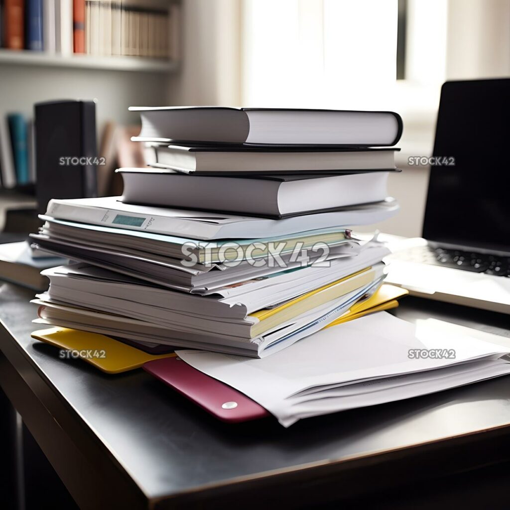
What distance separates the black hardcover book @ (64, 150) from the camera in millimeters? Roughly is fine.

~1371 mm

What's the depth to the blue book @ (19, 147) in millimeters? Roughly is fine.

~2980 mm

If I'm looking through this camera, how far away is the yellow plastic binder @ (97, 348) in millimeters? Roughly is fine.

~899 mm

